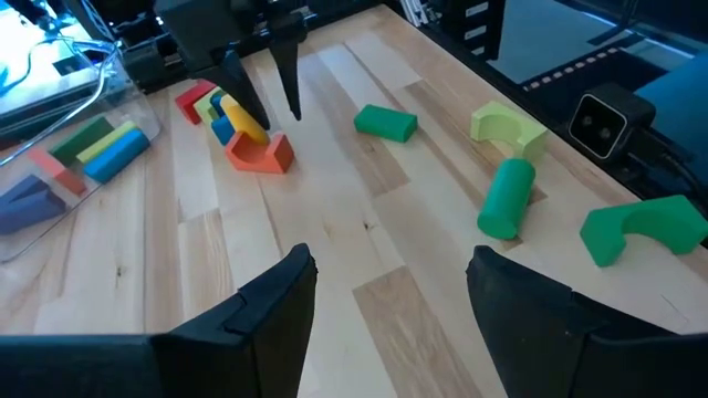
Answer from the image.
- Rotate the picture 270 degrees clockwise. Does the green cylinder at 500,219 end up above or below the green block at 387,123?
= above
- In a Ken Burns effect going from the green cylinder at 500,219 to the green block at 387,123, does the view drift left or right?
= left
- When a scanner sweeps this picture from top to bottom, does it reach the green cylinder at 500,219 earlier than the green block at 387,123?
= no
